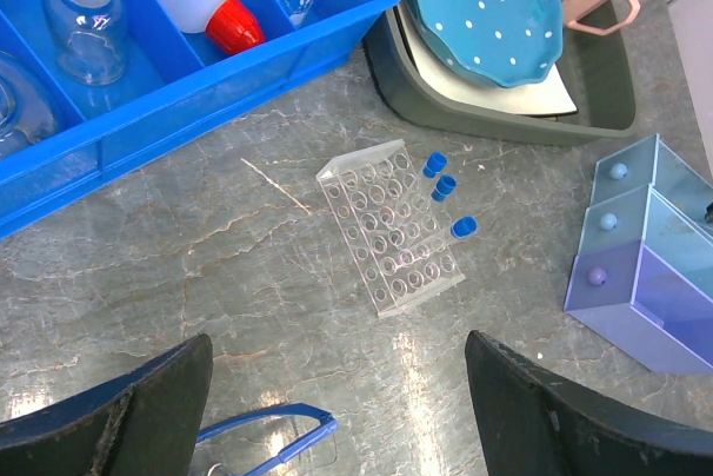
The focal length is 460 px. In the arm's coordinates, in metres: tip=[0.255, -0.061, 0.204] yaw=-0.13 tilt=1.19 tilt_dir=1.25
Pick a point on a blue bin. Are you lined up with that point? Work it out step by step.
Blue bin: pixel (180, 88)
Going straight down, the gripper lands at: (219, 377)
Error right in the picture ≈ -0.050 m
Error up in the picture ≈ 0.153 m
Picture right, in the arm's axes = (cos(yaw), sin(yaw)) = (cos(-0.13), sin(-0.13)) = (0.992, -0.130)
Picture up, in the arm's axes = (-sin(yaw), cos(yaw)) = (0.130, 0.992)
Move = error right · picture right + error up · picture up = -0.050 · (0.992, -0.130) + 0.153 · (0.130, 0.992) = (-0.030, 0.158) m
Target = tip + move = (0.255, -0.061) + (-0.030, 0.158) = (0.225, 0.097) m
Distance to move = √((-0.030)² + 0.158²) = 0.161 m
Lined up (within 0.02 m)? 0.161 ≥ 0.02, so no
